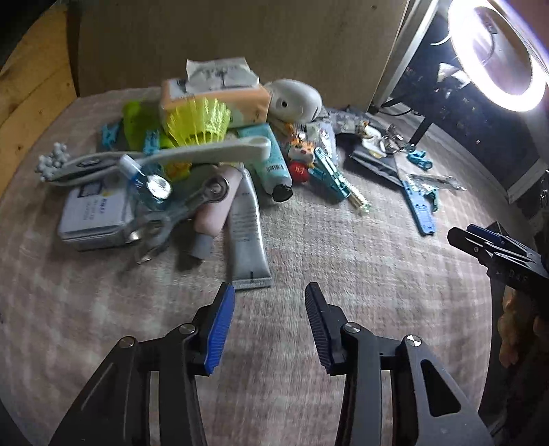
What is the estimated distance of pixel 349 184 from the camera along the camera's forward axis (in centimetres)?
20.2

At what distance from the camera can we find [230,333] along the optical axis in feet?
0.412

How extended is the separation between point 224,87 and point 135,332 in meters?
0.225

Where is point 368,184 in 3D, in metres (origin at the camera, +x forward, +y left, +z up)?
(0.218, -0.110, 0.055)

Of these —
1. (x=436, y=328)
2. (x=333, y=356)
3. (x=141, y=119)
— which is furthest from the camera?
(x=141, y=119)

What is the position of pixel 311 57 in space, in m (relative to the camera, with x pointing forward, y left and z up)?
(0.220, -0.057, 0.250)

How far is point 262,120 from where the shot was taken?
0.208 meters

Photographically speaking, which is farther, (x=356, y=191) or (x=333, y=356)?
(x=356, y=191)

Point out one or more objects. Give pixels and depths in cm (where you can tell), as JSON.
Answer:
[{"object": "pink tube", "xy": [216, 206], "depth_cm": 13.8}, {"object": "tissue pack", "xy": [220, 96], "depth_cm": 16.6}, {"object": "yellow shuttlecock", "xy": [197, 120], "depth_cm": 15.1}, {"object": "lit ring light", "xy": [498, 58]}, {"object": "silver tube", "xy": [247, 233], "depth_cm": 15.4}, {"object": "tin box", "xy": [93, 216], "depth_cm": 11.5}]

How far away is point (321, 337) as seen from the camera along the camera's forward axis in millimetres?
79

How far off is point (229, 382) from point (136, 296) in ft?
0.282

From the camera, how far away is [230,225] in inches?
6.15

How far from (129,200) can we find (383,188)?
0.848 ft

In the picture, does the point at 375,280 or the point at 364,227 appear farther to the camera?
the point at 364,227

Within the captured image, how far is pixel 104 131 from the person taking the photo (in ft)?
0.554

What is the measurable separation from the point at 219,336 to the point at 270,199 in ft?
0.409

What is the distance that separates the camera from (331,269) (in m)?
0.161

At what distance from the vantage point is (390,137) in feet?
0.851
